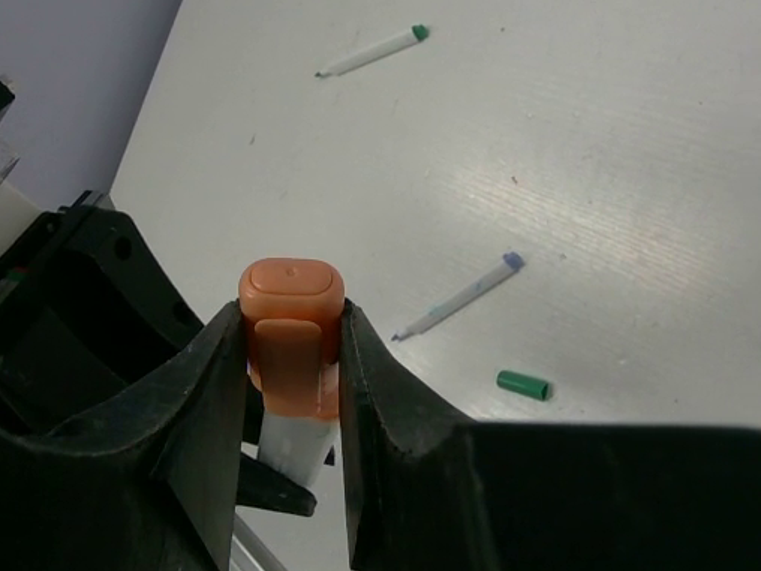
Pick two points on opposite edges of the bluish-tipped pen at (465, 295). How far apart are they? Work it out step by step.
Physical size ≈ 10.6 cm
Opposite edges: (405, 339), (520, 256)
Apparent size = √((520 − 405)² + (339 − 256)²) = 142 px
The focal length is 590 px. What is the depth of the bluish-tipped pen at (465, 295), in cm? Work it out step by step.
Depth = focal length × physical size ÷ apparent size = 590 × 10.6 ÷ 142 = 44.0 cm
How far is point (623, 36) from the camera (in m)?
0.381
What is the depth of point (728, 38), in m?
0.343
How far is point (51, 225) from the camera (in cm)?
19.2
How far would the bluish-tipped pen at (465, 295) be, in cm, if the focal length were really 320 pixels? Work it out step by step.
Depth = focal length × physical size ÷ apparent size = 320 × 10.6 ÷ 142 = 23.9 cm
